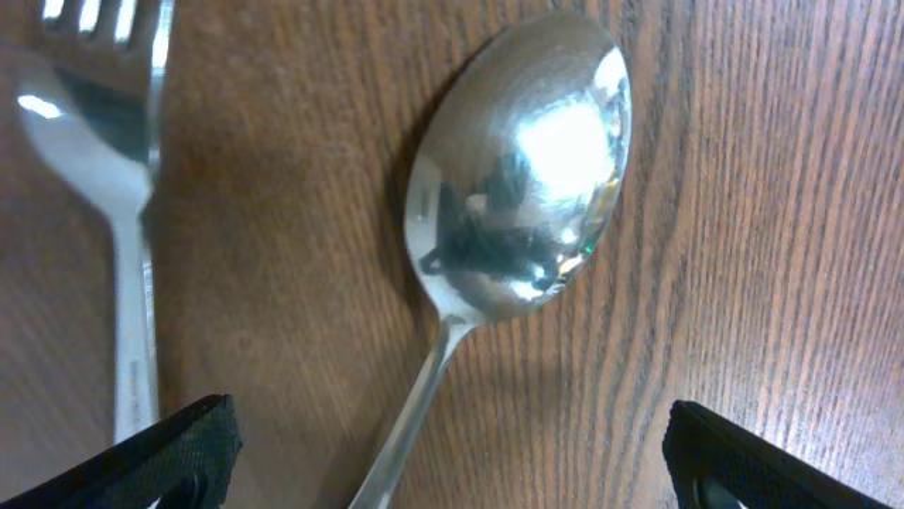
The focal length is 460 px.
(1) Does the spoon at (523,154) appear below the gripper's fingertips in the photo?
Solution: No
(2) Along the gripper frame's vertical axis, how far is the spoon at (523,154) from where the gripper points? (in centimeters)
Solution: Up: 5.1 centimeters
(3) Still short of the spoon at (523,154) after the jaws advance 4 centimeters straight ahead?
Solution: No
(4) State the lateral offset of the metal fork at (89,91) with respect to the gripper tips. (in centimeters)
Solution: Left: 8.0 centimeters
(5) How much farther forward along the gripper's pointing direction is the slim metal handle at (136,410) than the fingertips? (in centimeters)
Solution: 3.5 centimeters
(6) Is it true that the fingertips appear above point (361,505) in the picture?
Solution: Yes
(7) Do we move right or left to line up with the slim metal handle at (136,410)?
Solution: Left
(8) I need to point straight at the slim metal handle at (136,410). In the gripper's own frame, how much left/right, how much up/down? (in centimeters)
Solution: Left: 9.6 centimeters, down: 3.2 centimeters
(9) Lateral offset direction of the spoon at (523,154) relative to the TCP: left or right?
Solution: Right
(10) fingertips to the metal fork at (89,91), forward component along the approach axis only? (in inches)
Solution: 1.4 inches
